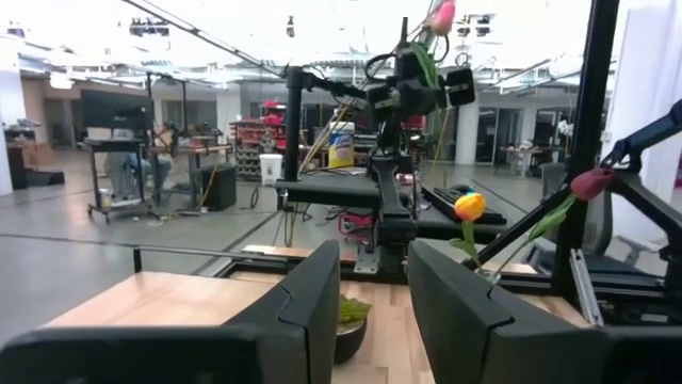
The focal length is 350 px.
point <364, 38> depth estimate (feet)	14.1
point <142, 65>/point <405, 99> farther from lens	point <142, 65>
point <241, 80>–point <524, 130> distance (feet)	12.4
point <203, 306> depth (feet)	1.2
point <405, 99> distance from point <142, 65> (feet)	16.6
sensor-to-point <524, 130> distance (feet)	14.5
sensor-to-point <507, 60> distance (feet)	13.7
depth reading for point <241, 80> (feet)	15.2
